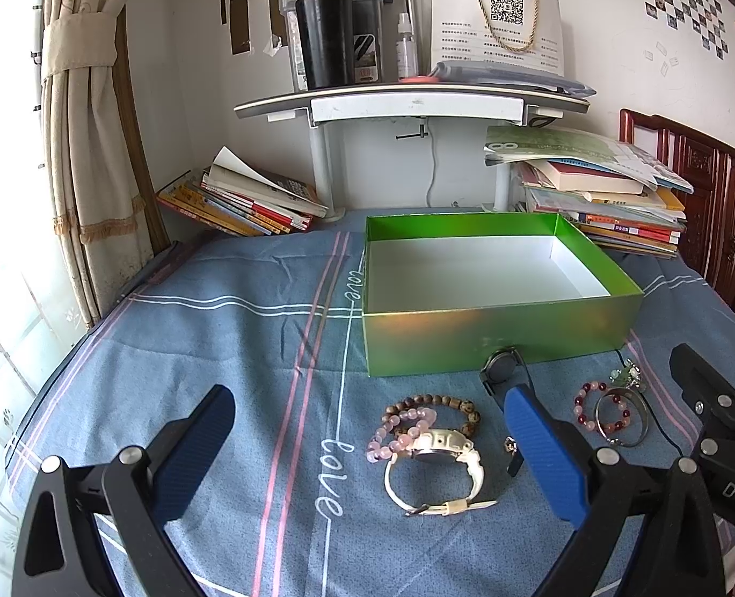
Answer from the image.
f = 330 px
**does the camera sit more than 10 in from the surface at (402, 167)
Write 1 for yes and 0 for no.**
1

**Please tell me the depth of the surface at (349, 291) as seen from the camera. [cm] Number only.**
41.2

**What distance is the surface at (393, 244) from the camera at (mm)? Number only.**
434

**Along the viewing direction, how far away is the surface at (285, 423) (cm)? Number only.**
25.6

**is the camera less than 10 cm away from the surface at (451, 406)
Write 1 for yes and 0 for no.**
0

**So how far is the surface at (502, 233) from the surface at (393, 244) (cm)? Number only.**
15.3

